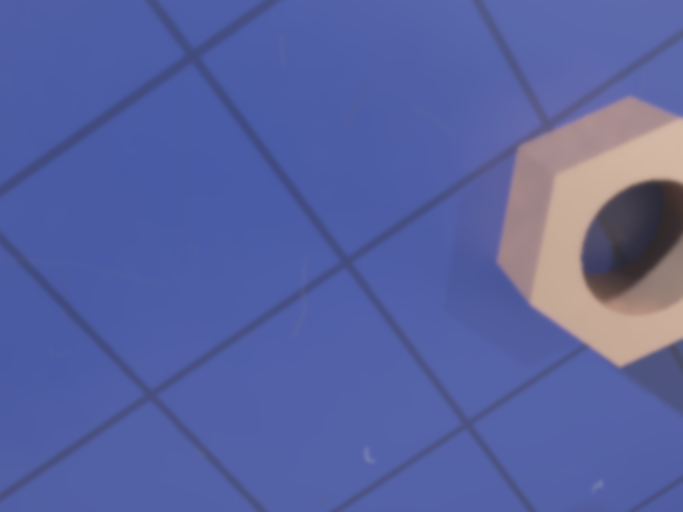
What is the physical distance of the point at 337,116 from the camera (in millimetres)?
100

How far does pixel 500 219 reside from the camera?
0.11 m

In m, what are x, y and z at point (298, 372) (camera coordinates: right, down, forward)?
(-0.005, 0.015, 0.111)

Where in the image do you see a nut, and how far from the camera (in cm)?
(677, 252), 10.4 cm

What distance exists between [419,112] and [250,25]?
0.83 inches

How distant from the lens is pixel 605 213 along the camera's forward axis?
0.354ft

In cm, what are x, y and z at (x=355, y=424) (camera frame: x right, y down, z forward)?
(0.2, 2.2, 11.4)

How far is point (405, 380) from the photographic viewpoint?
4.45 inches

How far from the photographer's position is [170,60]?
3.79 inches

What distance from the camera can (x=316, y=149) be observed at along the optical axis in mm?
101

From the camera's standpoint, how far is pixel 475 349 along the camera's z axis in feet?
0.37

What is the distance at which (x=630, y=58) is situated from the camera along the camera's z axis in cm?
10.2
